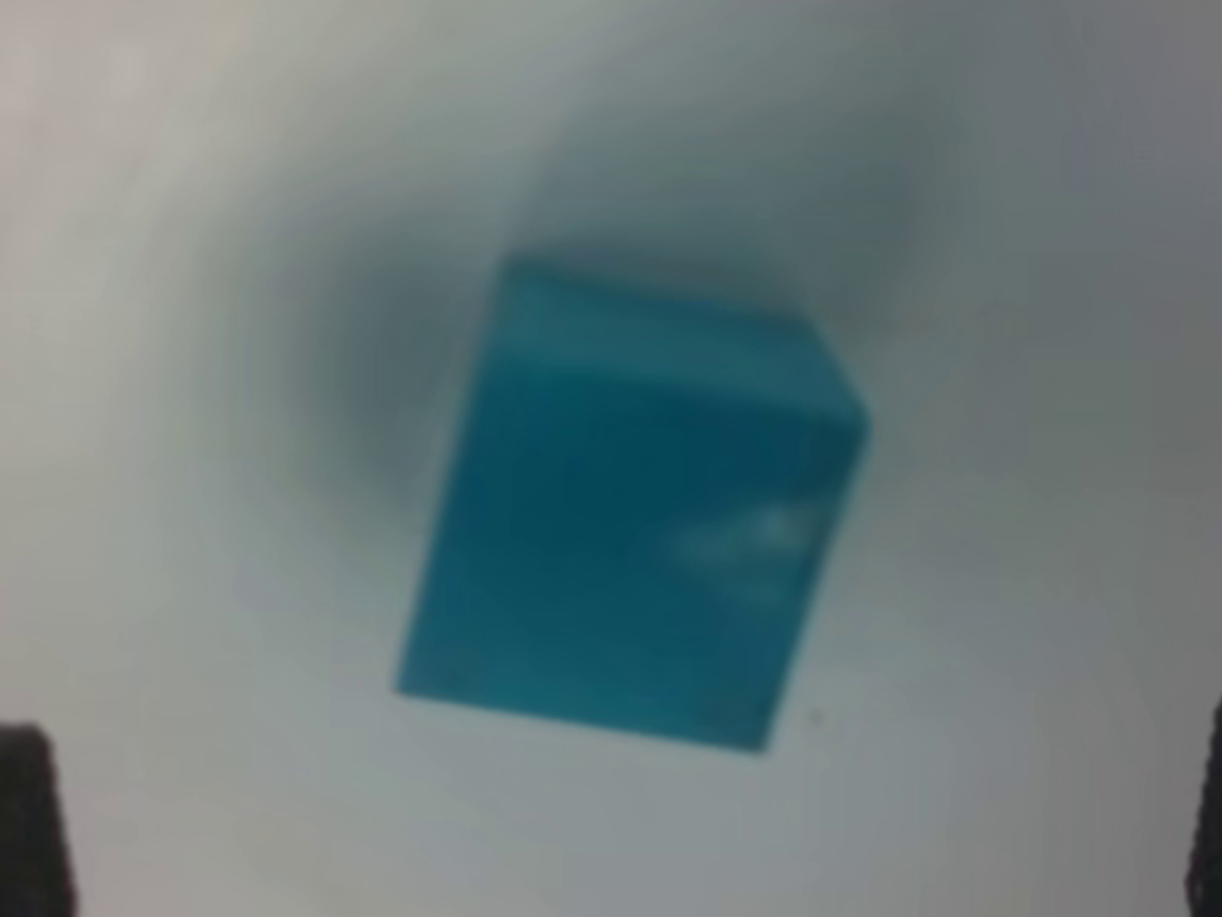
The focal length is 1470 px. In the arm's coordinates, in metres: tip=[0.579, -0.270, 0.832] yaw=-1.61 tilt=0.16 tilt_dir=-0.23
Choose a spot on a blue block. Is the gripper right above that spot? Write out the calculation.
Blue block: at (663, 447)
Where the gripper would land: (573, 640)
Gap right in the image ≈ 0.008 m
Gap up in the image ≈ 0.020 m
Image right, in the arm's axes = (cos(yaw), sin(yaw)) = (cos(-1.61), sin(-1.61)) = (-0.039, -0.999)
Image up, in the arm's axes = (-sin(yaw), cos(yaw)) = (0.999, -0.039)
Move = gap right × image right + gap up × image up = 0.008 × (-0.039, -0.999) + 0.020 × (0.999, -0.039) = (0.020, -0.009) m
Target = tip + move = (0.579, -0.270) + (0.020, -0.009) = (0.599, -0.279) m
Distance to move = √(0.020² + (-0.009)²) = 0.022 m
Lined up (within 0.02 m)? 0.022 ≥ 0.02, so no
